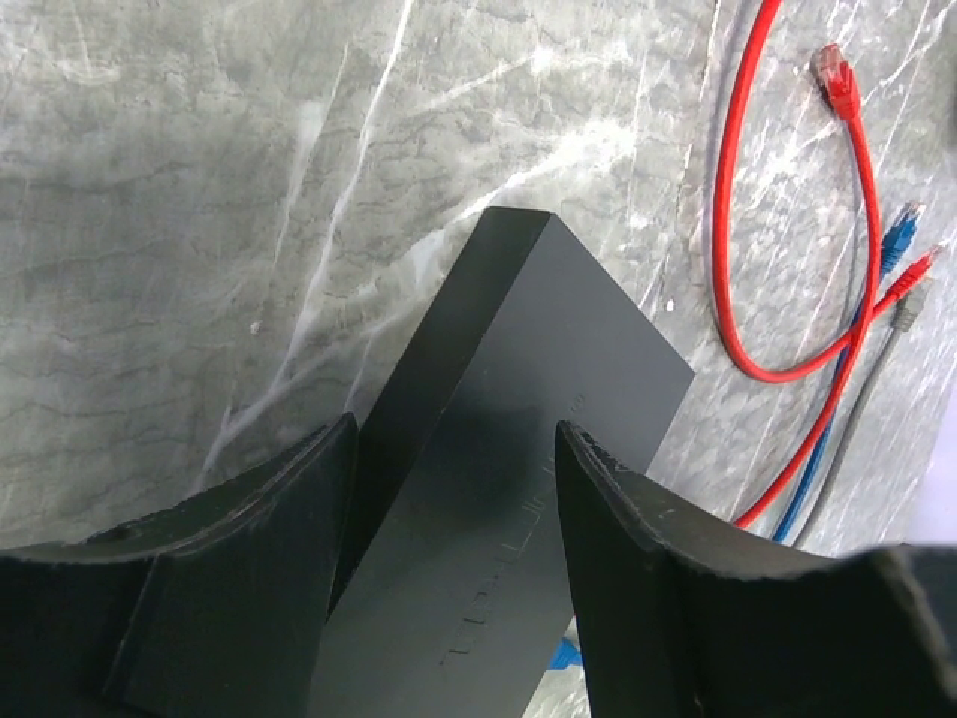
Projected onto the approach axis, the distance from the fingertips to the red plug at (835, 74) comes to 192 millimetres.
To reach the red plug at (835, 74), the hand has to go right.
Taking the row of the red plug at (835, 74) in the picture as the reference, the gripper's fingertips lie below it.
